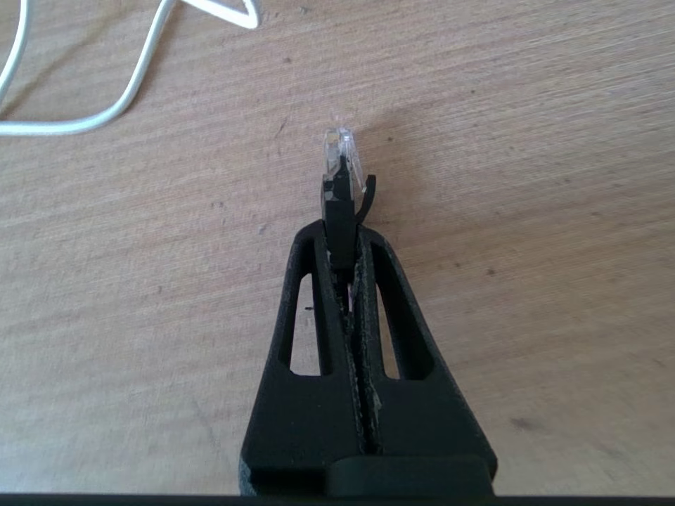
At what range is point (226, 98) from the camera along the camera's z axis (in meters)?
0.143

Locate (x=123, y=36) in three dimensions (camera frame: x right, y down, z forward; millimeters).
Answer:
(-74, -75, 151)

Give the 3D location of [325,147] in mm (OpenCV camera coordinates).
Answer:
(-4, -32, 140)

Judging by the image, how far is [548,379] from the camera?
0.412 feet

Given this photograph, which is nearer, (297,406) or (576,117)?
(297,406)

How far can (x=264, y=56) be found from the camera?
0.480 feet

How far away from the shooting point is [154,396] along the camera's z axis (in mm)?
124

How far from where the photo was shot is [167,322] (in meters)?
0.129

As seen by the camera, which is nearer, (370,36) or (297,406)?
(297,406)

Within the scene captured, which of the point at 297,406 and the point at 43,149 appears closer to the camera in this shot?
the point at 297,406

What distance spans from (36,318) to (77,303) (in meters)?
0.013

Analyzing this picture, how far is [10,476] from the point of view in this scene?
0.390 feet

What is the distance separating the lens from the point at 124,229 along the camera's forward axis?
0.134m

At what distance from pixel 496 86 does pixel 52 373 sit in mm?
158

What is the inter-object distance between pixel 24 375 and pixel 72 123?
0.080 m

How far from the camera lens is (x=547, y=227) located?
0.441 feet

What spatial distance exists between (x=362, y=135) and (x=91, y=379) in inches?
4.25
